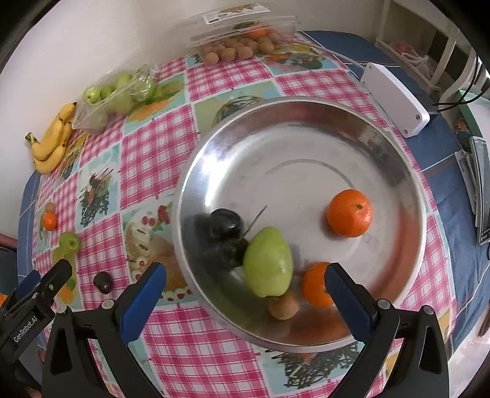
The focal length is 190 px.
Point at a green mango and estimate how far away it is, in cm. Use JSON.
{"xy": [268, 259], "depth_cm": 12.9}
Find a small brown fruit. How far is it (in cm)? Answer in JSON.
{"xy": [283, 307], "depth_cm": 12.8}
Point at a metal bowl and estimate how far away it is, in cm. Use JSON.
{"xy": [288, 154], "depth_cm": 18.2}
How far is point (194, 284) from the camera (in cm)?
13.3
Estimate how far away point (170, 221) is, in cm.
18.5
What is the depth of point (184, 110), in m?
0.22
